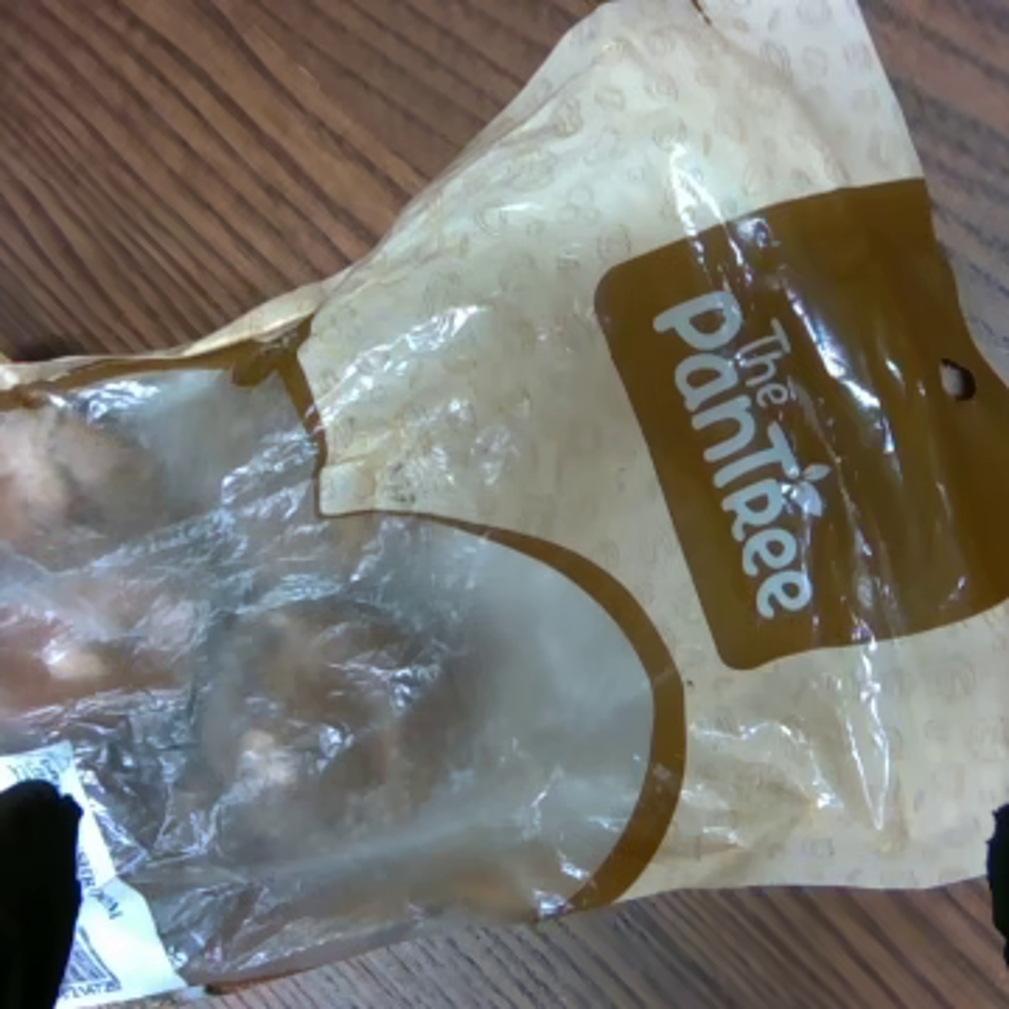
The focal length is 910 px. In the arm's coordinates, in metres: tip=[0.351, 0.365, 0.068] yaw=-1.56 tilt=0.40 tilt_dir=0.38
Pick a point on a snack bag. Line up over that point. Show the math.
Snack bag: pixel (519, 592)
Spot straight below the gripper: (609, 700)
Error right in the picture ≈ -0.014 m
Error up in the picture ≈ 0.018 m
Picture right, in the arm's axes = (cos(yaw), sin(yaw)) = (cos(-1.56), sin(-1.56)) = (0.011, -1.000)
Picture up, in the arm's axes = (-sin(yaw), cos(yaw)) = (1.000, 0.011)
Move = error right × picture right + error up × picture up = -0.014 × (0.011, -1.000) + 0.018 × (1.000, 0.011) = (0.018, 0.014) m
Goal = tip + move = (0.351, 0.365) + (0.018, 0.014) = (0.369, 0.379) m
Length of the move = √(0.018² + 0.014²) = 0.023 m
Lined up before moving (within 0.02 m)? 0.023 ≥ 0.02, so no
